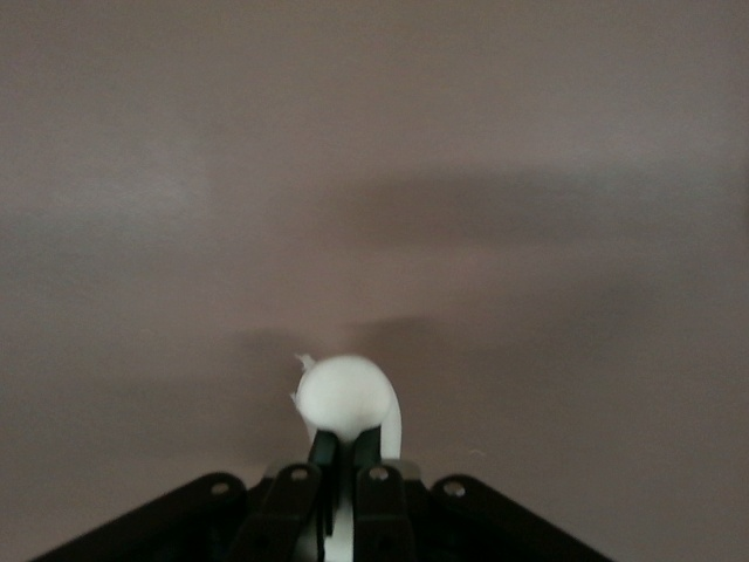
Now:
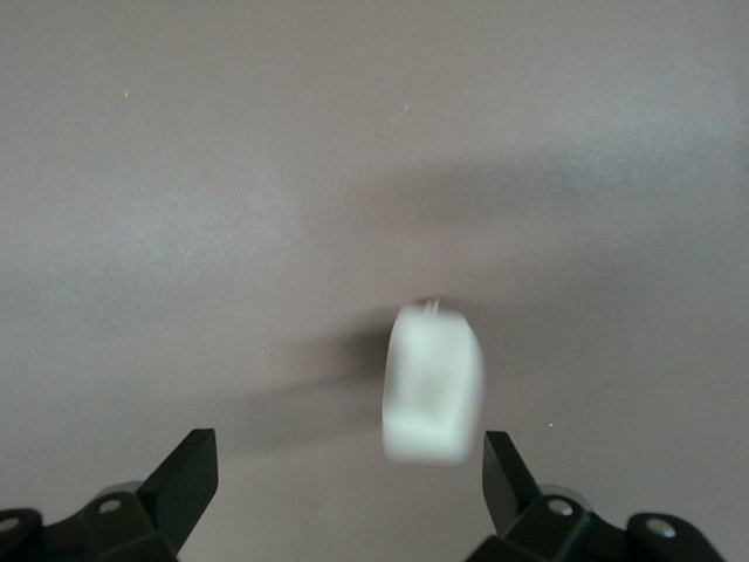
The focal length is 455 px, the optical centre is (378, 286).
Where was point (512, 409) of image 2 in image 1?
[427, 427]
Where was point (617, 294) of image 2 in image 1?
[562, 311]
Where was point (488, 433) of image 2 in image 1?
on the gripper
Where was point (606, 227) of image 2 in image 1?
[560, 233]
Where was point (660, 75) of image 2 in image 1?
[642, 65]
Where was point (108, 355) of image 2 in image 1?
out of view
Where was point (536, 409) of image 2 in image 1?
[455, 431]
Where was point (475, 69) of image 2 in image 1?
[430, 24]
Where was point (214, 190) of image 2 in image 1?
[97, 124]
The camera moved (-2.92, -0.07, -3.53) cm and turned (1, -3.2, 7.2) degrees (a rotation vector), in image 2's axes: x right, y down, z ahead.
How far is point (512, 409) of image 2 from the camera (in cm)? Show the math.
In image 1: (427, 427)
Lens distortion: small
With the camera's turn undone = (427, 427) rotated by (-1, 3.2, -7.2) degrees = (471, 428)
Parallax in x = 471 - 512 = -41 px
Pixels from centre = 471 - 378 = 93 px
Depth = (focal length * move right - pixels from centre * move ahead) / parallax = (455 * (-2.92) - 93 * (-3.53)) / (-41) = (-1328.6 - (-328.29)) / (-41) = -1000.31 / (-41) = 24.4 cm
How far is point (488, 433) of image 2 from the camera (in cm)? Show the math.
In image 1: it moves with the camera, so can't triangulate
Estimated depth ≈ 14.5 cm
